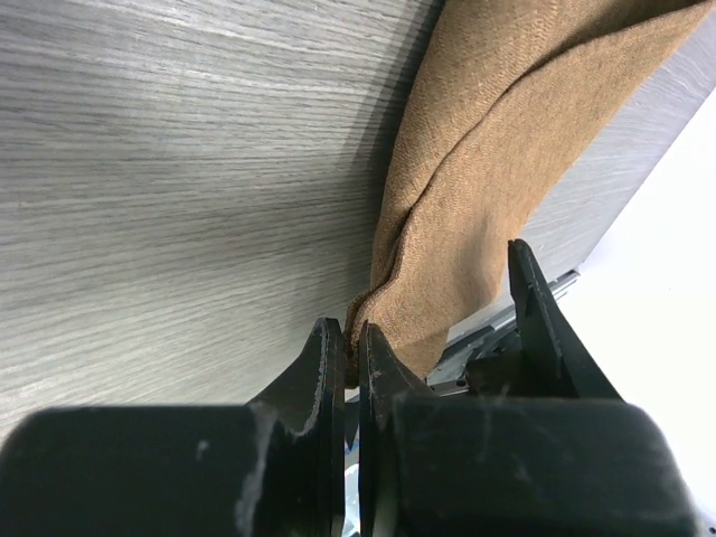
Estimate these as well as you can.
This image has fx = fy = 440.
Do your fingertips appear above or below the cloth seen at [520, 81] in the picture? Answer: Below
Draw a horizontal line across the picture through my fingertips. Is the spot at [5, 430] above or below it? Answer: Below
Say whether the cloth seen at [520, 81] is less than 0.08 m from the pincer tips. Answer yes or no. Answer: No
